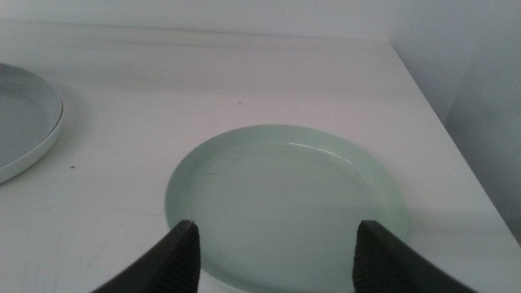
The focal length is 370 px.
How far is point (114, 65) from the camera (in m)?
0.491
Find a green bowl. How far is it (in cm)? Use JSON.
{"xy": [285, 204], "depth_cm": 30.7}
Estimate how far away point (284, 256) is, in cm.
26.7
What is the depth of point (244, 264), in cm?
26.0
